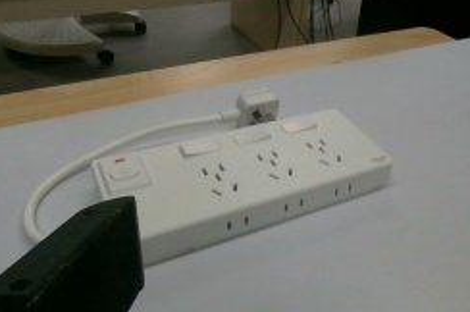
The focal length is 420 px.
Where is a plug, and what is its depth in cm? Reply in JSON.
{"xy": [259, 104], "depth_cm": 36.3}
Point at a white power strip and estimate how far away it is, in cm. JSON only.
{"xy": [222, 183], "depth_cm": 29.1}
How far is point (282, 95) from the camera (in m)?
0.438
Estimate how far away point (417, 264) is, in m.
0.287
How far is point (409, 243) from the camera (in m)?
0.301
